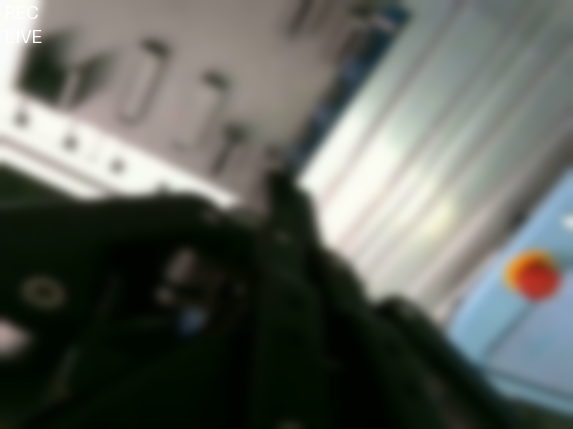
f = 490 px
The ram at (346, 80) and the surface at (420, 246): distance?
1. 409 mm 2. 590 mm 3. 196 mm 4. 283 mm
4
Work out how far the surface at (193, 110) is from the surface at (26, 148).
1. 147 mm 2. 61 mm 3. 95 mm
1
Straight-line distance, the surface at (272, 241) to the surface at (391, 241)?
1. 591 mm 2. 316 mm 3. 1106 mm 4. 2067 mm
2
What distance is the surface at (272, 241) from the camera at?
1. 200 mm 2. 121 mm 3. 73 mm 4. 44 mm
2
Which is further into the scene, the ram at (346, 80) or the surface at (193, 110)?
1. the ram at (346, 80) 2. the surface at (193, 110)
2
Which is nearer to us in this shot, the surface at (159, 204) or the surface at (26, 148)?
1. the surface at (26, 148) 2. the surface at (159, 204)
2
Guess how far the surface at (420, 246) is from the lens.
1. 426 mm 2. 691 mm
1
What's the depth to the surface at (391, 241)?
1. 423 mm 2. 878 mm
1
